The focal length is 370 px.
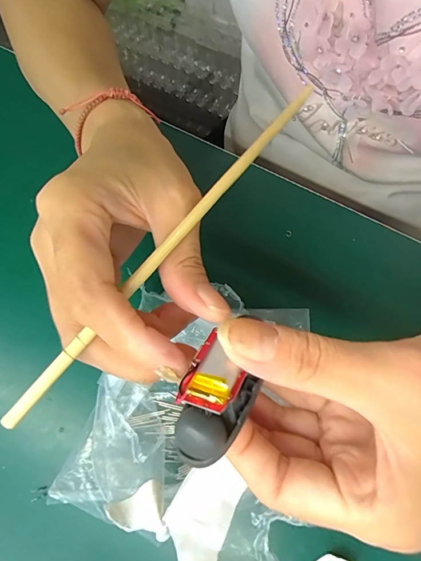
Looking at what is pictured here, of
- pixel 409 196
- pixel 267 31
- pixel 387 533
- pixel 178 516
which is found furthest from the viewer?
pixel 409 196

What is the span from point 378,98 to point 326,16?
0.066 metres

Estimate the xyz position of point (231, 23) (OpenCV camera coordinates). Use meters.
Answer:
(0.046, -0.559, 0.785)

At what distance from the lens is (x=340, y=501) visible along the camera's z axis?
0.409ft

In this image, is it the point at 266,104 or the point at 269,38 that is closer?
the point at 269,38

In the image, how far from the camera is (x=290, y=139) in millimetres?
358

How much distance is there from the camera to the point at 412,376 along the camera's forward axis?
11.3 cm

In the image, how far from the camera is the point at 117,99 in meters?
0.201

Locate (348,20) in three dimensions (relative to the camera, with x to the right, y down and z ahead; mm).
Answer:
(82, -154, 212)

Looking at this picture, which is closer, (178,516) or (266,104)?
(178,516)

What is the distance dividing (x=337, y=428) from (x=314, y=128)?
23.0 centimetres

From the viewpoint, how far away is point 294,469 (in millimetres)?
138

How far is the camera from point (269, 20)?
0.226 metres

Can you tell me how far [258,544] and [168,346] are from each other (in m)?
0.108

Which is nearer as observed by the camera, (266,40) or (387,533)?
(387,533)

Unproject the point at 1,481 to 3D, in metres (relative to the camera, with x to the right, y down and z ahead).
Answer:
(-0.118, 0.114, 0.213)

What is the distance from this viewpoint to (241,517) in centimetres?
17.1

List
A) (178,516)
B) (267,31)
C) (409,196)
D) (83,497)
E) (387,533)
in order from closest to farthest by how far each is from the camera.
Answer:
(387,533) → (178,516) → (83,497) → (267,31) → (409,196)

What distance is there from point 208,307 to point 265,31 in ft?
0.654

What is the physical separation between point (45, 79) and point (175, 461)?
250mm

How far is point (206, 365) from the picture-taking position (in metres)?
0.130

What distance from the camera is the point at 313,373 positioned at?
120 mm

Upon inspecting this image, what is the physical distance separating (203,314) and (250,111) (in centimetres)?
31.8
